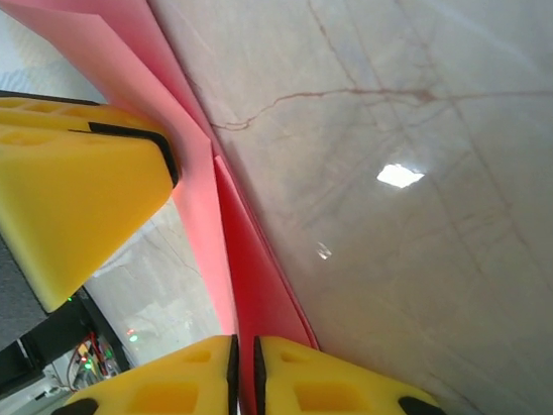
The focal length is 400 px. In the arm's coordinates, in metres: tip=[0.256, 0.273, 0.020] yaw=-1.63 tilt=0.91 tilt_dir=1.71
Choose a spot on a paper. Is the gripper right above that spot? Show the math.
Paper: at (89, 8)
Where the gripper would land: (253, 351)
Error right in the image: about -0.069 m
Error up in the image: about 0.066 m
Image right, in the arm's axes = (cos(yaw), sin(yaw)) = (cos(-1.63), sin(-1.63)) = (-0.059, -0.998)
Image up, in the arm's axes = (-sin(yaw), cos(yaw)) = (0.998, -0.059)
Move = error right * image right + error up * image up = -0.069 * (-0.059, -0.998) + 0.066 * (0.998, -0.059) = (0.070, 0.065) m
New position = tip + move = (0.256, 0.273) + (0.070, 0.065) = (0.326, 0.338) m
Length of the move = sqrt(0.070^2 + 0.065^2) = 0.096 m
Lined up (within 0.02 m)? 0.096 >= 0.02, so no
